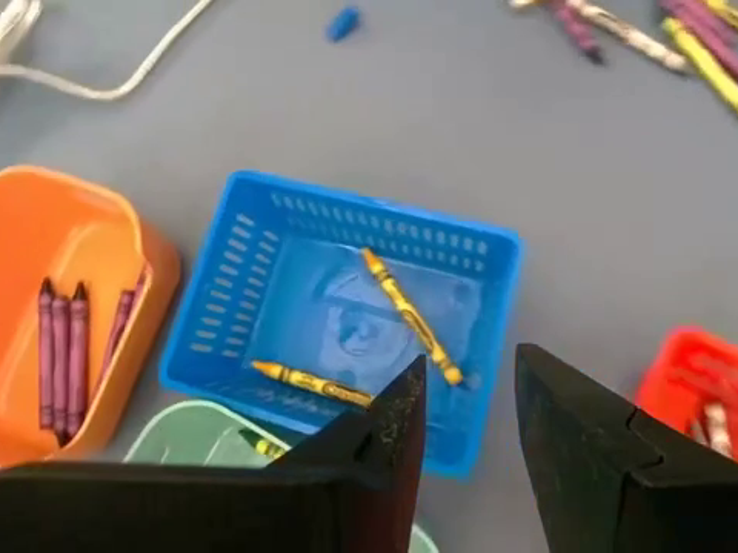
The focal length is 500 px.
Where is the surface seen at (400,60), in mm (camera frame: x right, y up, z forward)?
(21, 140, 322)

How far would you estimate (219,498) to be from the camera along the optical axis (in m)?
0.04

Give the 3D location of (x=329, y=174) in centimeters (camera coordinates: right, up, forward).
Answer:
(-2.4, 6.3, 31.3)

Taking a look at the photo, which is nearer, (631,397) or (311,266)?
(631,397)

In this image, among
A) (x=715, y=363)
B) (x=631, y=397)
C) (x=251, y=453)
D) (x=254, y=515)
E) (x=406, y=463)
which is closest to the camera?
(x=254, y=515)

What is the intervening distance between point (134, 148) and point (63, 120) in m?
0.06

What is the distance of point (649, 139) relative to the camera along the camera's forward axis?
11.05 inches

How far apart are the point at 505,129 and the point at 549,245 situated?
7.7 cm

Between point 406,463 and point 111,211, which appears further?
point 111,211

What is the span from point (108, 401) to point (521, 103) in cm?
29.0

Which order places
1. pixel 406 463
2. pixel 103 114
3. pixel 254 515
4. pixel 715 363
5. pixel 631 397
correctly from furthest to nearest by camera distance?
pixel 103 114 → pixel 631 397 → pixel 715 363 → pixel 406 463 → pixel 254 515

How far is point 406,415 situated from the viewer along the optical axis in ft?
0.23

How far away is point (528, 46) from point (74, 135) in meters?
0.31

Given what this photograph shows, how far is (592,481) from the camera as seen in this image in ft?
0.22

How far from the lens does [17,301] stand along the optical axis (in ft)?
1.03

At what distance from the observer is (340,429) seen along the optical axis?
0.07m

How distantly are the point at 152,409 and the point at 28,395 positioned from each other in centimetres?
7.8

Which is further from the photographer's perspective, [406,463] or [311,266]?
[311,266]

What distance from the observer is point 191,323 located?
252 millimetres

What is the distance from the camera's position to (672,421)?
244mm

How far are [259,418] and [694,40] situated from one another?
324 millimetres

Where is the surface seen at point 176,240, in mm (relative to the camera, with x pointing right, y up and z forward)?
(-119, 23, 322)

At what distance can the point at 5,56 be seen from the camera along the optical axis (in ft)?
1.19
